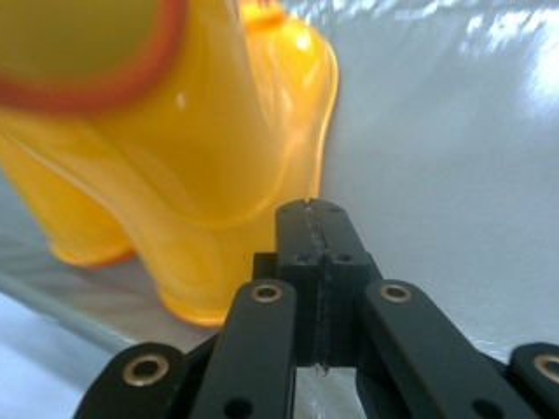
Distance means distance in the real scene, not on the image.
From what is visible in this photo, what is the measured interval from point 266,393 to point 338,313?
3.4 cm

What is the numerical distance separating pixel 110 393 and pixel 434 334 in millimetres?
49

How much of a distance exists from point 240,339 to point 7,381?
442mm

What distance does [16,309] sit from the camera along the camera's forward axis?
430 mm

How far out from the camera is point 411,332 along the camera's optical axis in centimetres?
6.1

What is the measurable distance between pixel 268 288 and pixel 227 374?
2.4cm

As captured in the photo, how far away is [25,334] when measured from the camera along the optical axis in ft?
1.331

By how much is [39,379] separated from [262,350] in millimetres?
416

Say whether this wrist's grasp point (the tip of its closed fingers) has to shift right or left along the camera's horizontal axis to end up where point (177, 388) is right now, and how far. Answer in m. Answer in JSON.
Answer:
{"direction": "left", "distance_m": 0.022}

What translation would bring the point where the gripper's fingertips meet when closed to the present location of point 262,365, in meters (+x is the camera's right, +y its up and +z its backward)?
(-0.010, -0.016, 0.058)

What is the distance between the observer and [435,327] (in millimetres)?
62

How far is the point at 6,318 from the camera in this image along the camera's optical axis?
42.6 cm

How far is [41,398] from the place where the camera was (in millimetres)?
355

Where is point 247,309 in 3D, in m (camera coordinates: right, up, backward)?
(-0.006, -0.018, -0.068)

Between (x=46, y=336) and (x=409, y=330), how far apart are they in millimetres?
445

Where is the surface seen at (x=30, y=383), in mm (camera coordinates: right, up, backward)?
(-245, -171, -368)

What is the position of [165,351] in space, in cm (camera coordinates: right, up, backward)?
(-1.8, -2.2, -5.9)

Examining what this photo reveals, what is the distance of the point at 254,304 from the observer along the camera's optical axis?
69 mm

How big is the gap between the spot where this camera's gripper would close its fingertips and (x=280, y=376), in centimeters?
6.3

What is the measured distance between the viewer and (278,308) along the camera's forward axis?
68 mm

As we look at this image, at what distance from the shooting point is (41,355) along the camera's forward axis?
0.385 metres
